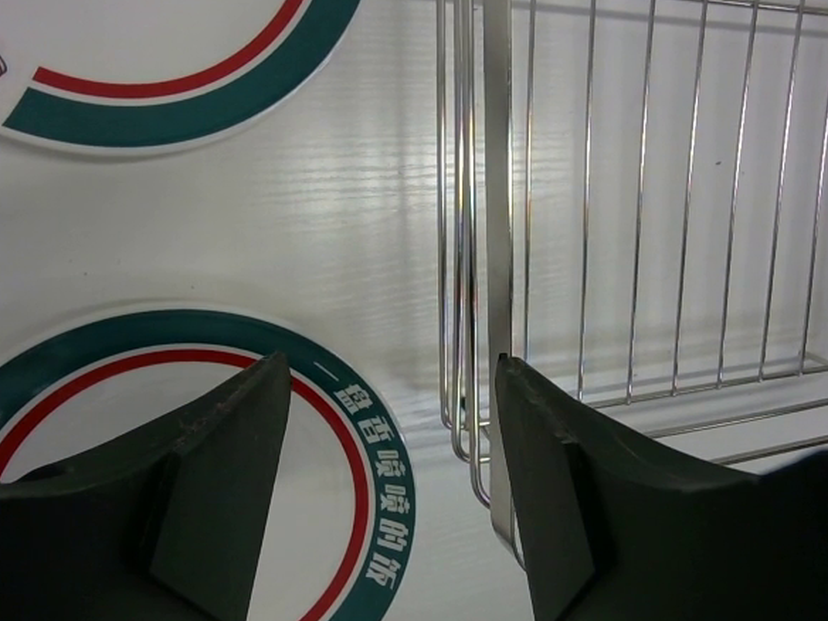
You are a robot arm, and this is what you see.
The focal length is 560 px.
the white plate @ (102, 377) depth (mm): 222
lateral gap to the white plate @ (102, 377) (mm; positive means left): 119
